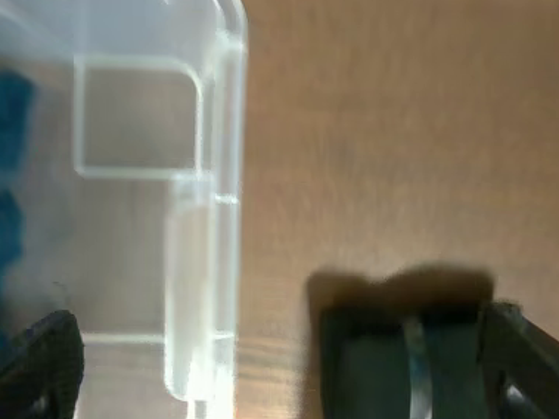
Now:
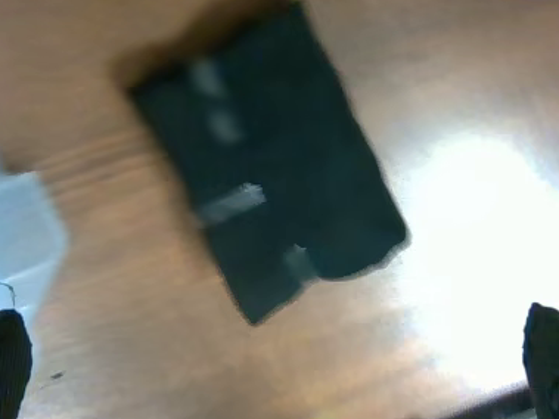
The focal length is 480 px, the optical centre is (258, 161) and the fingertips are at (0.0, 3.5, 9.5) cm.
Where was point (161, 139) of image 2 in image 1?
[328, 374]
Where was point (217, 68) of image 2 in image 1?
[426, 340]
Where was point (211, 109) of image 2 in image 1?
[413, 384]
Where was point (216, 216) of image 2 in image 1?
out of view
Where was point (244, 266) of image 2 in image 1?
out of view
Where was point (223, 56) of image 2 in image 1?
[437, 332]
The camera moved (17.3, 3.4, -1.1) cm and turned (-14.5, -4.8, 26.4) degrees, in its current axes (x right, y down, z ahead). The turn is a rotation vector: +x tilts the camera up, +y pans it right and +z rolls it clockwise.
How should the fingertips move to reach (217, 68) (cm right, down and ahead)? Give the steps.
In image 1: (426, 340)
Lens distortion: small
Corrected for the turn = (426, 340) rotated by (14.5, 4.8, -26.4) degrees = (499, 119)
Parallax in x = 499 - 217 = 282 px
Pixels from centre = 499 - 258 = 241 px
Depth = (focal length * move right - pixels from centre * move ahead) / parallax = (480 * 17.3 - 241 * (-1.1)) / 282 = (8304 - (-265.1)) / 282 = 8569.1 / 282 = 30.4 cm
Right of the camera = (x - centre x) * depth / focal length = (217 - 258) * 30.4 / 480 = -2.6 cm
Down from the camera = (y - centre y) * depth / focal length = (68 - 161) * 30.4 / 480 = -5.9 cm
Offset = (right, down, depth) - fingertips = (-2.6, -5.9, 30.4) - (0.0, 3.5, 9.5) = (-2.6, -9.4, 20.9) cm
Between the fingers? no
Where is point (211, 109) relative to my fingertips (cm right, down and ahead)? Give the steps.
In image 1: (413, 384)
Lens distortion: small
Corrected for the turn = (413, 384) rotated by (14.5, 4.8, -26.4) degrees = (502, 163)
Parallax in x = 502 - 211 = 291 px
Pixels from centre = 502 - 258 = 244 px
Depth = (focal length * move right - pixels from centre * move ahead) / parallax = (480 * 17.3 - 244 * (-1.1)) / 291 = (8304 - (-268.4)) / 291 = 8572.4 / 291 = 29.5 cm
Right of the camera = (x - centre x) * depth / focal length = (211 - 258) * 29.5 / 480 = -2.9 cm
Down from the camera = (y - centre y) * depth / focal length = (109 - 161) * 29.5 / 480 = -3.2 cm
Offset = (right, down, depth) - fingertips = (-2.9, -3.2, 29.5) - (0.0, 3.5, 9.5) = (-2.9, -6.7, 20.0) cm
Between the fingers? no
